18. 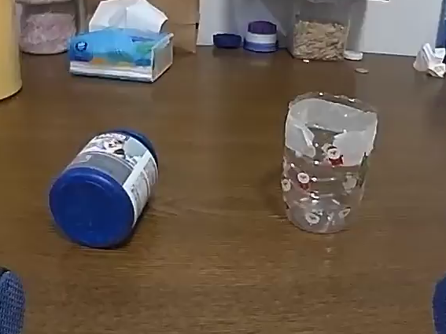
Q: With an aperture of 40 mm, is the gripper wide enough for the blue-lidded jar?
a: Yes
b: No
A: b
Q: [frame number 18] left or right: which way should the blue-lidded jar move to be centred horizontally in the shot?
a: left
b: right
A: b
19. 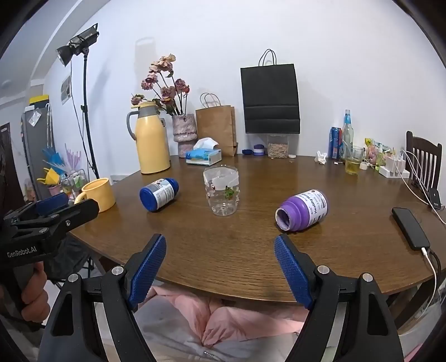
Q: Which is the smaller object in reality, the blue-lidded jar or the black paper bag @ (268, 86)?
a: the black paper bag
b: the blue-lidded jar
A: b
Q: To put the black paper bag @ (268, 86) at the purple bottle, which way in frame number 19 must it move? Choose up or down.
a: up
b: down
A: b
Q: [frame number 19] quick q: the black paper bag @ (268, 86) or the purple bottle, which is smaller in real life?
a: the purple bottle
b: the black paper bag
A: a
